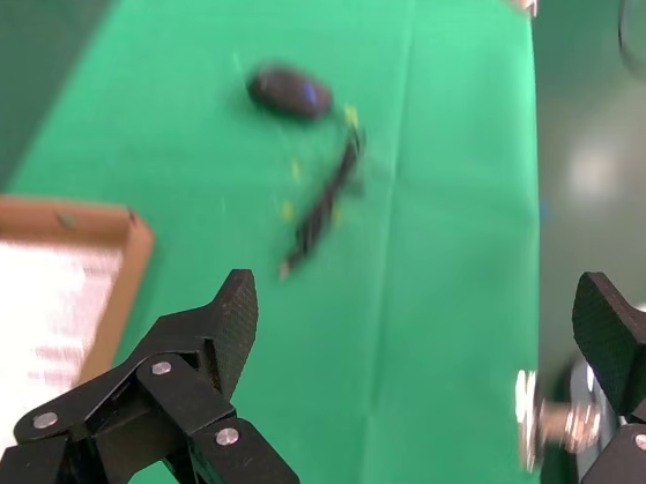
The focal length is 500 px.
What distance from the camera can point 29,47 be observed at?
689 mm

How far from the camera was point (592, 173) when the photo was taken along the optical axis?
528 millimetres

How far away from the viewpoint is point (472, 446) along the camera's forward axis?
39.8 cm

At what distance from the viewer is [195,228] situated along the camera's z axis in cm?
53.1

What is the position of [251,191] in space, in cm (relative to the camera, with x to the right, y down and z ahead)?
(-7.3, -5.3, 54.5)

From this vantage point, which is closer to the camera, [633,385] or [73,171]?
[633,385]

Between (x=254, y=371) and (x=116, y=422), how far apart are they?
359 mm

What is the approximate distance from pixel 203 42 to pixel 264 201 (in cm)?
26.3

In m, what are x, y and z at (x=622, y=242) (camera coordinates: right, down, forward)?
(0.309, 0.000, 0.484)

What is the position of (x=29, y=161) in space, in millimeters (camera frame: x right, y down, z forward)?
(-319, -88, 598)

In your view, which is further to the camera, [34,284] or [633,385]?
[34,284]

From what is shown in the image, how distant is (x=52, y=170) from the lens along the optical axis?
586 millimetres

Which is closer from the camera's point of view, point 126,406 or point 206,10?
point 126,406

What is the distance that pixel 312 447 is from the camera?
0.415 meters

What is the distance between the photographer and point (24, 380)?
0.475 metres

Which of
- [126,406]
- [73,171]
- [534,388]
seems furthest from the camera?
[73,171]

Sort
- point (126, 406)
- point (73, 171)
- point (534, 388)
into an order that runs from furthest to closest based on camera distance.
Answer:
point (73, 171) > point (534, 388) > point (126, 406)

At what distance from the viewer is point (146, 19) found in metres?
0.698

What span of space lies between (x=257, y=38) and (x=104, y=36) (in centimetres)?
19.7

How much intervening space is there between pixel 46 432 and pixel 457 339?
39.2cm

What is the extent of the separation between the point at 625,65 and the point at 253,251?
0.520 m

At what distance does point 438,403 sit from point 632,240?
10.65 inches

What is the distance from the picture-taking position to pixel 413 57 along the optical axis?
2.041ft
